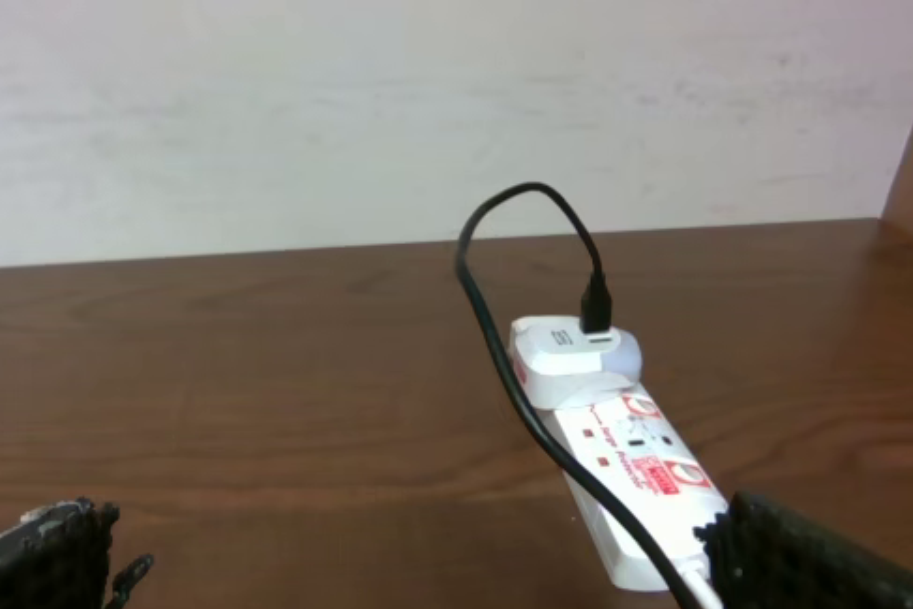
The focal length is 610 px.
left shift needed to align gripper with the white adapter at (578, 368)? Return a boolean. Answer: False
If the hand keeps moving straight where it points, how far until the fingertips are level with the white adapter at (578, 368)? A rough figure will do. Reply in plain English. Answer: Projected onto the approach axis, the distance from the fingertips to the white adapter at (578, 368) comes to 23 centimetres.
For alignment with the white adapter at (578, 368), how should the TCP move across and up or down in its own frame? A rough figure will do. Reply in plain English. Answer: To center the white adapter at (578, 368) on the tool axis, the gripper moves 10 centimetres right and 9 centimetres down.
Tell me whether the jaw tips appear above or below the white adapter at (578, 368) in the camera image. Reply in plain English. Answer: The jaw tips appear below the white adapter at (578, 368) in the camera image.
